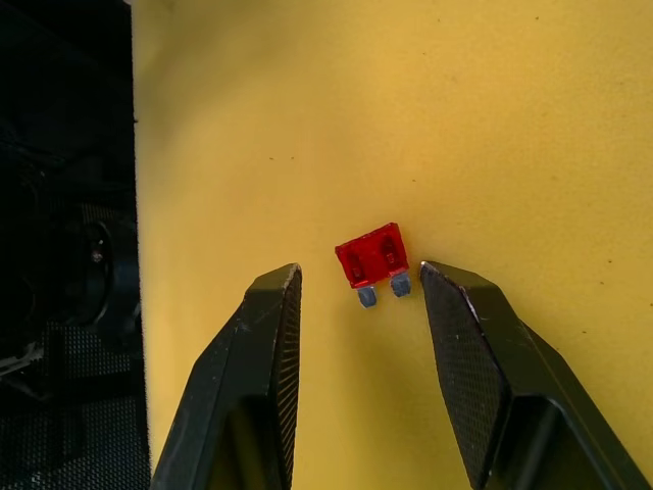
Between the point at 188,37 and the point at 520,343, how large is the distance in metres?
0.20

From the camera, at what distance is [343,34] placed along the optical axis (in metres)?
0.13

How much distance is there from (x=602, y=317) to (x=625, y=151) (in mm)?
36

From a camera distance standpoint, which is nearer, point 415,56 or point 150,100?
point 415,56

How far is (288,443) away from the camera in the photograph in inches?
2.76

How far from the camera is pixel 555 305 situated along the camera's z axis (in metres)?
0.09

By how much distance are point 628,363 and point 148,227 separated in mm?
190

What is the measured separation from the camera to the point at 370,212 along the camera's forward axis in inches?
4.66

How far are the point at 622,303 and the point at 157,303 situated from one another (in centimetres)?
17.5

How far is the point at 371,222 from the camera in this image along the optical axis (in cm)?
11.8

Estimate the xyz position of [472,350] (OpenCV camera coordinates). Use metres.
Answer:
(0.026, 0.019, 0.071)

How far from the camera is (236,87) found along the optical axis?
6.43 inches

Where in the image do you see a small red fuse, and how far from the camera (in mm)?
[372, 258], 111 mm

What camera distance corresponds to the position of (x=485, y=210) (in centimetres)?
10.0

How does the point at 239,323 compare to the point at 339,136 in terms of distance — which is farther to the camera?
the point at 339,136

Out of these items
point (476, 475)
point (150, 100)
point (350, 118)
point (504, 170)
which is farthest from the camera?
point (150, 100)

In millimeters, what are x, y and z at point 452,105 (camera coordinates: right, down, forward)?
(34, -37, 108)

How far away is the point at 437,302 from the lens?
9.3 centimetres
